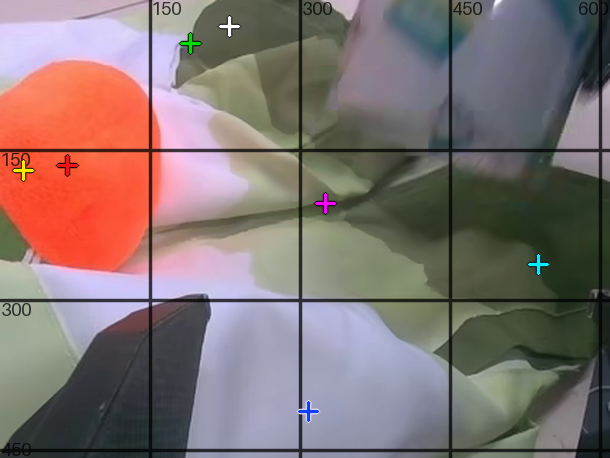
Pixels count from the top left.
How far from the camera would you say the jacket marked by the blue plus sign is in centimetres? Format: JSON {"value_cm": 12.6}
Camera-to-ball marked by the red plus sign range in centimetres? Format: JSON {"value_cm": 18.5}
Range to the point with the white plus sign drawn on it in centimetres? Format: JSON {"value_cm": 34.0}
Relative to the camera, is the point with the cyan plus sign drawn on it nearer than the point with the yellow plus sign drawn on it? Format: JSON {"value": false}
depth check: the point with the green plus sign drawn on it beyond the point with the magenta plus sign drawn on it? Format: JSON {"value": true}
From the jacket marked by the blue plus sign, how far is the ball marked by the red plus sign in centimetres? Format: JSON {"value_cm": 11.5}
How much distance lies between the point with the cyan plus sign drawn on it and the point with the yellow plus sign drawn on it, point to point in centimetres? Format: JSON {"value_cm": 21.1}
